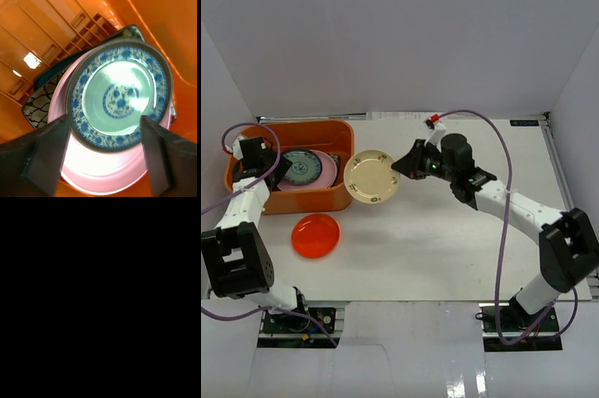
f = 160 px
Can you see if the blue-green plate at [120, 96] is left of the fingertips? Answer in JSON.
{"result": false}

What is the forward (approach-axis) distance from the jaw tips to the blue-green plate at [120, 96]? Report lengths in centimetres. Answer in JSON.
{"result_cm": 5}

